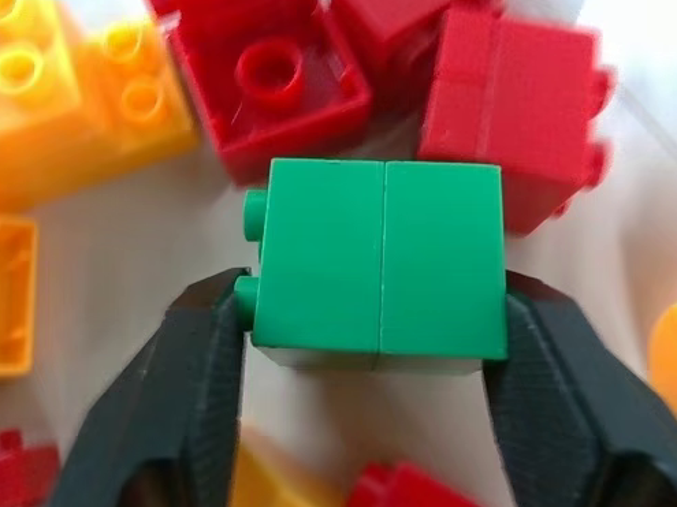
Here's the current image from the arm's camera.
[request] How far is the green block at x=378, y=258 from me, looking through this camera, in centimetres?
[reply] 8.3 centimetres
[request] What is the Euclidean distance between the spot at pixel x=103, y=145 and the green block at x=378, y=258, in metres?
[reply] 0.063 metres
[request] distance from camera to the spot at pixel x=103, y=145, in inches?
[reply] 4.2 inches
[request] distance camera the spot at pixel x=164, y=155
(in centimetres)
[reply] 11.9 centimetres
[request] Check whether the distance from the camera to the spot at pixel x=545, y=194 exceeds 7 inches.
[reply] no
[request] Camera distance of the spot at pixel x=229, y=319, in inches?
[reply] 3.1 inches
